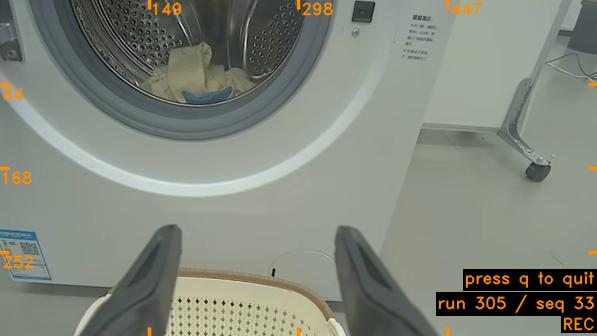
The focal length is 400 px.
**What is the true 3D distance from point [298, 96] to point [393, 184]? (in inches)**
6.8

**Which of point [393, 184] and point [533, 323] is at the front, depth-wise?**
point [393, 184]

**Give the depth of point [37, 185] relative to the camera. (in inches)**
19.8

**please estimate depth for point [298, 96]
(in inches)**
19.2

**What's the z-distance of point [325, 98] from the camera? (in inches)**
19.3

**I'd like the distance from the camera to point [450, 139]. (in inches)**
53.7

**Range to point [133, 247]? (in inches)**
22.5

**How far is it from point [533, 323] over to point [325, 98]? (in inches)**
22.2

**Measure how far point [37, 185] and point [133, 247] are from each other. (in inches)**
6.3

